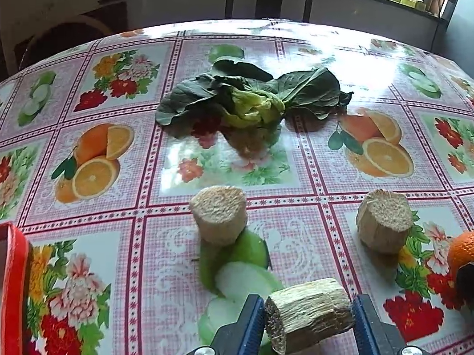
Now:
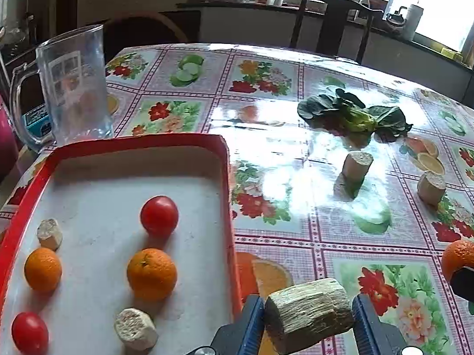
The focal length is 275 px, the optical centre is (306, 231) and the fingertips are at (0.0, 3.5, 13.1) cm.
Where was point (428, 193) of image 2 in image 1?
[378, 238]
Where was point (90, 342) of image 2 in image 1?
out of view
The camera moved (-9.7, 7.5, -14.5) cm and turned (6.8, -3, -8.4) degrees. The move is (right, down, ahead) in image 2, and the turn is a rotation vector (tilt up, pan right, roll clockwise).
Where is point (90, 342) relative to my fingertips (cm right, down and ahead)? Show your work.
In image 1: out of view, so can't triangulate
Depth by eye ≈ 12.9 cm
Right of the camera ≈ -14.4 cm
Down from the camera ≈ 7.4 cm
Offset = (right, down, depth) − fingertips = (-14.4, 7.4, 12.9) − (0.0, 3.5, 13.1) = (-14.4, 3.9, -0.2) cm
Between the fingers? no
